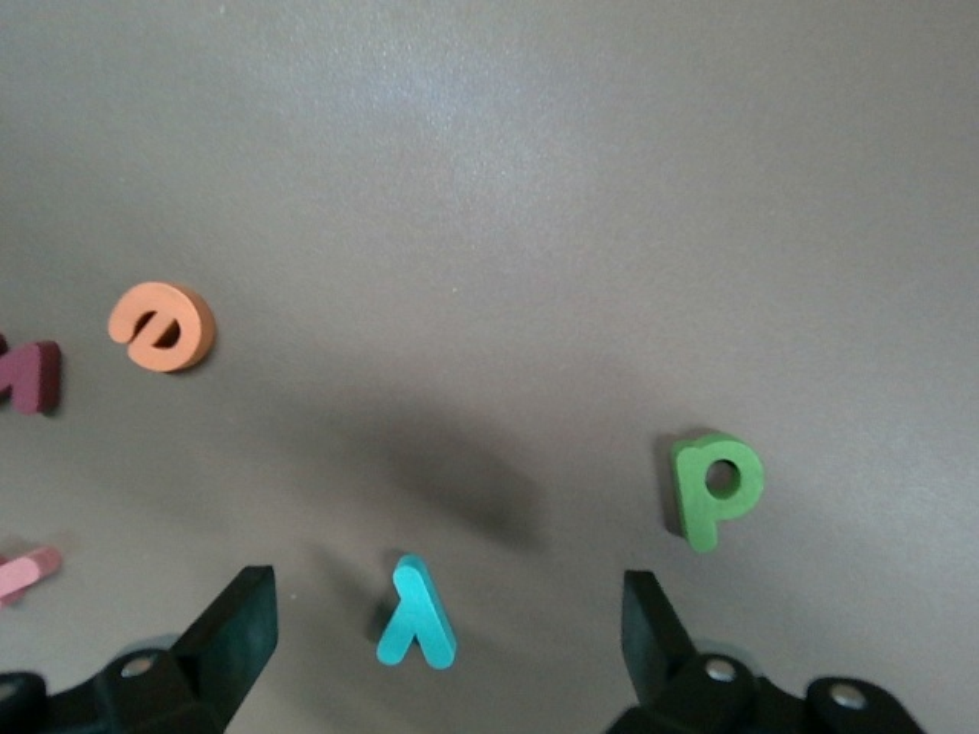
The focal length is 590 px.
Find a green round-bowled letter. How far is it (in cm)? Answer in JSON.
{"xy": [701, 505], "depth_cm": 17.1}
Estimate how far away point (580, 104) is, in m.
0.165
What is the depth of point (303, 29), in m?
0.164
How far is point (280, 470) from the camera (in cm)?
18.1
